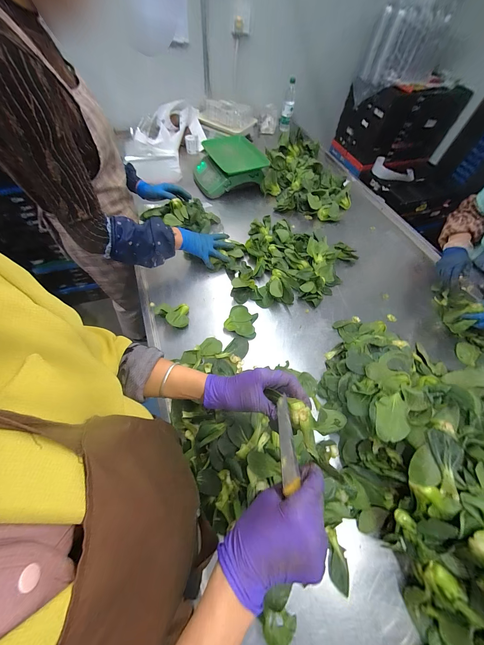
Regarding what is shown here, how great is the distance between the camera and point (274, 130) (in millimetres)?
1320

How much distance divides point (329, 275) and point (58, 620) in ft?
2.741

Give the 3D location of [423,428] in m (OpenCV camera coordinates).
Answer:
(0.332, 0.194, 0.420)

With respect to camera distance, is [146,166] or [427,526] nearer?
[427,526]

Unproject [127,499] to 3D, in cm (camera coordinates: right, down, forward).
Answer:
(-9.3, 14.4, 18.8)

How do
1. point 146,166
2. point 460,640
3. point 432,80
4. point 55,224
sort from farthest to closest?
point 432,80 > point 146,166 > point 55,224 > point 460,640

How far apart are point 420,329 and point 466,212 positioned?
1.455 feet

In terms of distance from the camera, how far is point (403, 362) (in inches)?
20.92

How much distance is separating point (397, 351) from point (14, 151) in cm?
90.1

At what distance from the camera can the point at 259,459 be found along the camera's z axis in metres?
0.463

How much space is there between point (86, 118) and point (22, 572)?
0.738m

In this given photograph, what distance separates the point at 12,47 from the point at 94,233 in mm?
287

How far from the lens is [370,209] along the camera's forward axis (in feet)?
3.325

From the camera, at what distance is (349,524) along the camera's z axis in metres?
0.458

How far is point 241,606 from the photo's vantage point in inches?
8.91

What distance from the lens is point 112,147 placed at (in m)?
0.634

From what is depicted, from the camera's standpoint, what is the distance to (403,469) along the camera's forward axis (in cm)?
42.2

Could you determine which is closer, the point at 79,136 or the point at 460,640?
the point at 460,640

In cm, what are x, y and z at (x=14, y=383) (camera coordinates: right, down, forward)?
(-15.2, 4.1, 15.4)

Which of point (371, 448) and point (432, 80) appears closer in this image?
point (371, 448)

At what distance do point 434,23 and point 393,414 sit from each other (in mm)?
2116

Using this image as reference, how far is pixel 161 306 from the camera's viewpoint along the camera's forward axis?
67.0 centimetres

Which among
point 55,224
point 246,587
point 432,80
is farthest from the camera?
point 432,80
